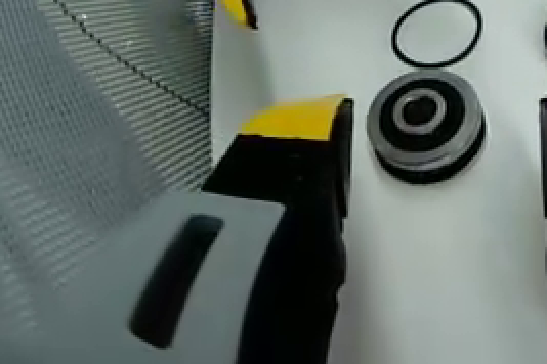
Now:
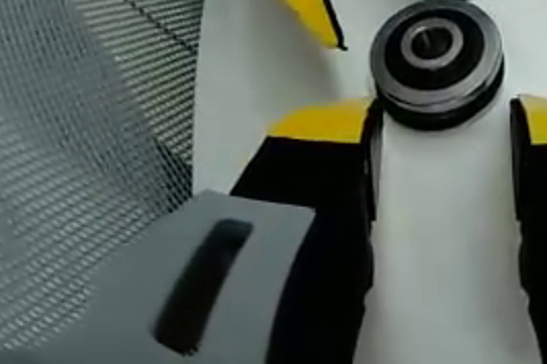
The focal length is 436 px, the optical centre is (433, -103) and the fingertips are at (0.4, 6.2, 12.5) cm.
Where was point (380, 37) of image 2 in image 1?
[374, 105]
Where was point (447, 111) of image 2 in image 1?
[438, 168]
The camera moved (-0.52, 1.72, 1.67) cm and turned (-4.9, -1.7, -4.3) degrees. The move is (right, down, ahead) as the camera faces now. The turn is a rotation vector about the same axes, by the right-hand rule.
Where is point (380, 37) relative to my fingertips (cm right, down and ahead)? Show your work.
In image 1: (374, 105)
Lens distortion: too large to triangulate
Depth by eye ≈ 13.5 cm
Right of the camera ≈ -1.7 cm
Down from the camera ≈ 4.5 cm
Offset = (right, down, depth) - fingertips = (-1.7, 4.5, 13.5) - (0.4, 6.2, 12.5) = (-2.1, -1.7, 1.0) cm
Would closing now pinch that exact spot? maybe
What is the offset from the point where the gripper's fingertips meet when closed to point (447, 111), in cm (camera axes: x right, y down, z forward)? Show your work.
In image 1: (438, 168)
Lens distortion: too large to triangulate
Depth by eye ≈ 11.4 cm
Right of the camera ≈ 0.4 cm
Down from the camera ≈ 6.1 cm
Offset = (right, down, depth) - fingertips = (0.4, 6.1, 11.4) - (0.4, 6.2, 12.5) = (0.0, -0.1, -1.1) cm
Would closing now pinch that exact spot? yes
